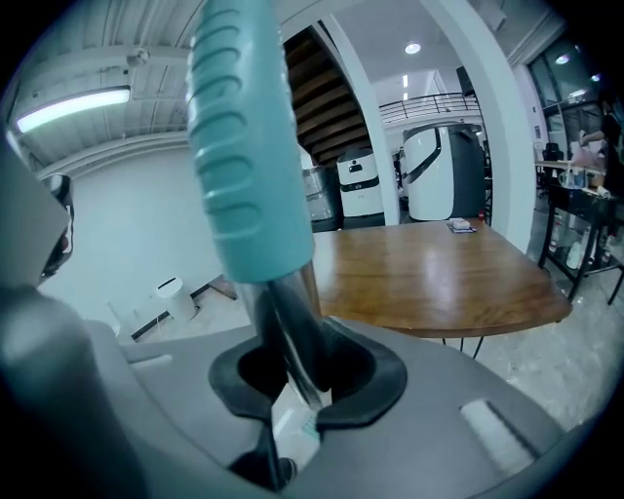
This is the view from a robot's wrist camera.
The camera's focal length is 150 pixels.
In this image, the depth of the spot at 349,226 is roughly 1.96 meters.
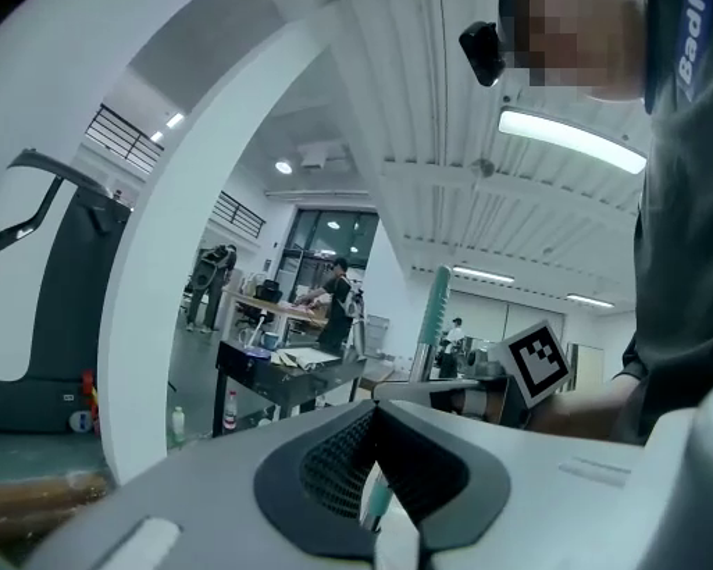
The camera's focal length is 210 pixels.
In this image, the depth of the spot at 530,302 is roughly 4.33 meters.
